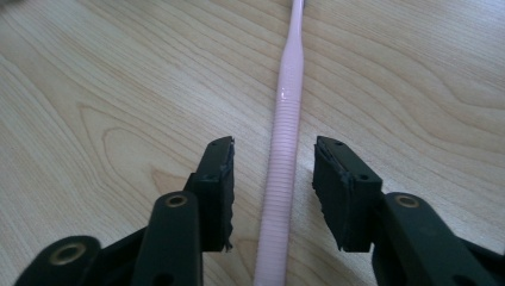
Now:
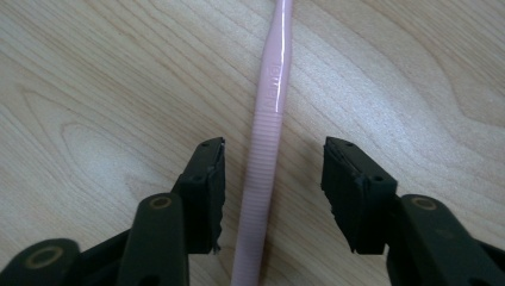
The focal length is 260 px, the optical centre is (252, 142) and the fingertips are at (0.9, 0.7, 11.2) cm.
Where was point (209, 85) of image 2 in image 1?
[236, 93]
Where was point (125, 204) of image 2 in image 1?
[148, 199]
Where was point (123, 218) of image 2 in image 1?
[143, 214]
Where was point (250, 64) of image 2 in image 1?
[270, 77]
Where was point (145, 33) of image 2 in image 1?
[188, 63]
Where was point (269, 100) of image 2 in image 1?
[288, 92]
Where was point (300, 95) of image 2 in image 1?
[313, 96]
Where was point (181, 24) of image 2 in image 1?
[216, 55]
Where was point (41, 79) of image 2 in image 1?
[98, 97]
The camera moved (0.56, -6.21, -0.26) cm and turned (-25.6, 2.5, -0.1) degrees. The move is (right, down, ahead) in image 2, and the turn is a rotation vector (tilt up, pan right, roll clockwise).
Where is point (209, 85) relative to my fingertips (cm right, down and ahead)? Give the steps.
In image 1: (236, 93)
Lens distortion: small
Without the rotation = (236, 93) rotated by (25.6, -2.5, 0.1) degrees = (220, -49)
Disparity in y = -49 - 85 = -134 px
Pixels from centre = -49 - 142 = -191 px
Depth = (focal length * move down - pixels from centre * move ahead) / disparity = (260 * (-6.21) - (-191) * (-0.26)) / (-134) = (-1614.6 - 49.66) / (-134) = -1664.26 / (-134) = 12.4 cm
Right of the camera = (x - centre x) * depth / focal length = (209 - 252) * 12.4 / 260 = -2.1 cm
Down from the camera = (y - centre y) * depth / focal length = (85 - 142) * 12.4 / 260 = -2.7 cm
Offset = (right, down, depth) - fingertips = (-2.1, -2.7, 12.4) - (0.9, 0.7, 11.2) = (-3.0, -3.4, 1.2) cm
Between the fingers? no
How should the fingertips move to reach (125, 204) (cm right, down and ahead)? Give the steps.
In image 1: (148, 199)
Lens distortion: small
Without the rotation = (148, 199) rotated by (25.6, -2.5, 0.1) degrees = (134, 81)
Disparity in y = 81 - 204 = -123 px
Pixels from centre = 81 - 142 = -61 px
Depth = (focal length * move down - pixels from centre * move ahead) / disparity = (260 * (-6.21) - (-61) * (-0.26)) / (-123) = (-1614.6 - 15.86) / (-123) = -1630.46 / (-123) = 13.3 cm
Right of the camera = (x - centre x) * depth / focal length = (125 - 252) * 13.3 / 260 = -6.5 cm
Down from the camera = (y - centre y) * depth / focal length = (204 - 142) * 13.3 / 260 = 3.2 cm
Offset = (right, down, depth) - fingertips = (-6.5, 3.2, 13.3) - (0.9, 0.7, 11.2) = (-7.4, 2.5, 2.1) cm
Between the fingers? no
